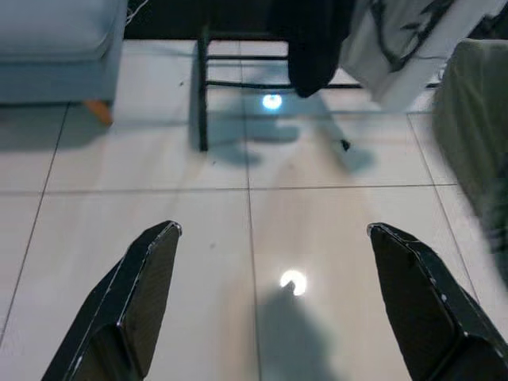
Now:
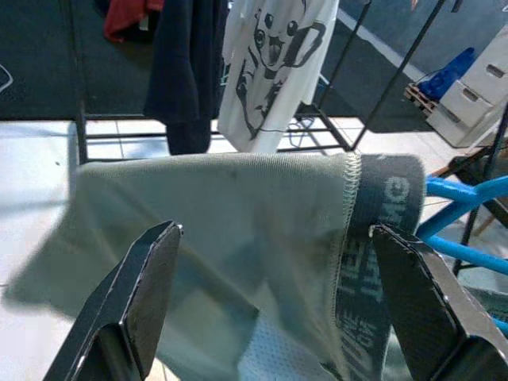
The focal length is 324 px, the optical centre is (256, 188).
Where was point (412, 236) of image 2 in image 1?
on the gripper
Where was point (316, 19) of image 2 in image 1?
out of view
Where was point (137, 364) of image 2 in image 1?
on the gripper
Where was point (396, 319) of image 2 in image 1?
on the gripper
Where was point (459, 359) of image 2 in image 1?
on the gripper
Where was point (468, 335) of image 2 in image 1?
on the gripper
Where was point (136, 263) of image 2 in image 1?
on the gripper
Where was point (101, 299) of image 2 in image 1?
on the gripper
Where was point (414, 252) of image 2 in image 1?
on the gripper
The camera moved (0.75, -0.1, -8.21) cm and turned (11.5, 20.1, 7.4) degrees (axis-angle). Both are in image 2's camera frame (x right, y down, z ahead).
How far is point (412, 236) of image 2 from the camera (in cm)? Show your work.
In image 1: it moves with the camera, so can't triangulate
Estimated depth ≈ 8.9 cm
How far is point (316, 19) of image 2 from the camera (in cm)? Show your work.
In image 1: out of view, so can't triangulate
Estimated depth ≈ 68.1 cm
